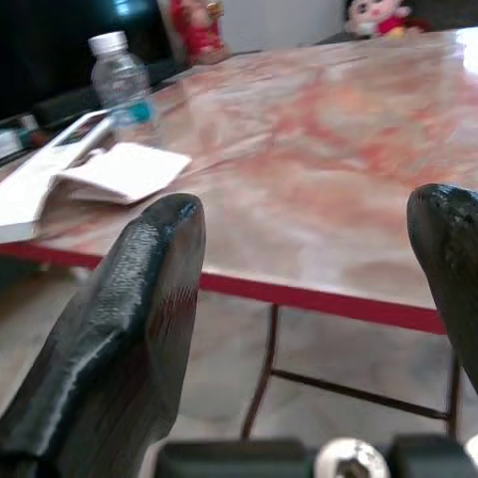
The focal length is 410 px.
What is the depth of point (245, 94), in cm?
68.4
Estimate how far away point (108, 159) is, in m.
0.417
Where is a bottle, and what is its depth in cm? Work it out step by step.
Position in the image: (119, 75)
Endpoints: (99, 96), (149, 86)
Size in pixels = sqrt((149 - 99)**2 + (96 - 86)**2) = 51 px
True size ~ 5.6 cm
Distance from the camera = focal length * true size / size in pixels = 410 * 5.6 / 51 = 45.0 cm
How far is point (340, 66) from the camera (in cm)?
75.5
